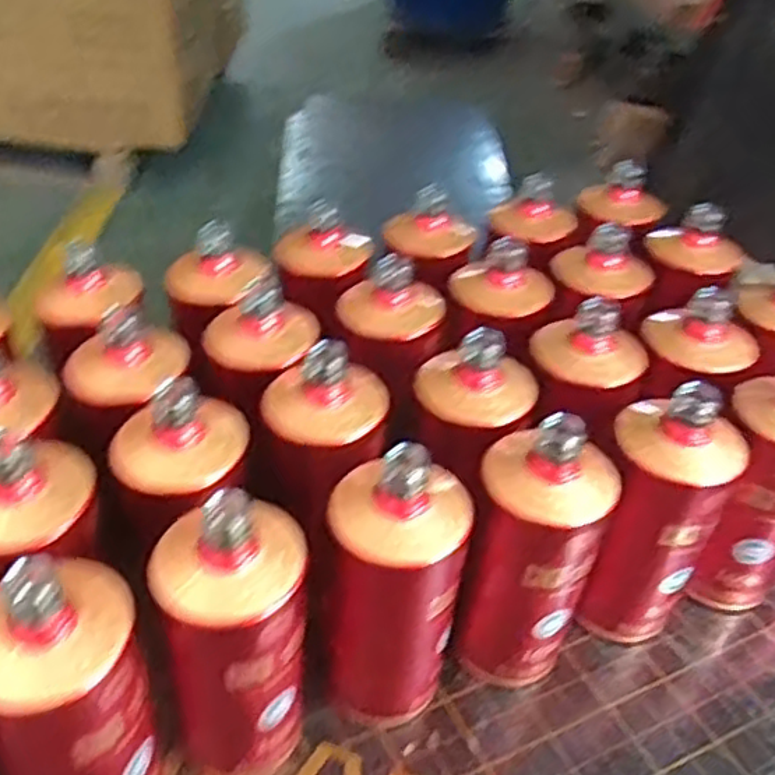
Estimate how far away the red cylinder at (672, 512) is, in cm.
56.1
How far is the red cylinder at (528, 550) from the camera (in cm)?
52.5
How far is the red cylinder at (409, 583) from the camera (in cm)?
50.5
